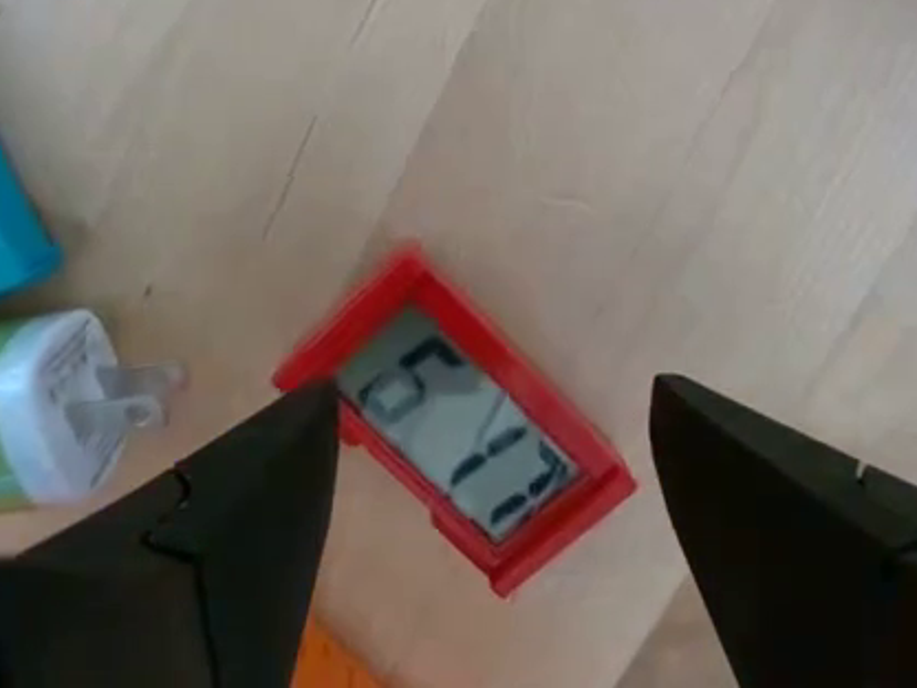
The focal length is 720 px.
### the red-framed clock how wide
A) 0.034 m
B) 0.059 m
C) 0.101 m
A)

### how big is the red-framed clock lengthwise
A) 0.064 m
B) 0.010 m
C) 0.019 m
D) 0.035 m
A)

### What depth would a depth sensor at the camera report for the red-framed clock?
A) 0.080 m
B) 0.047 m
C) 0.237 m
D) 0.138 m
D)

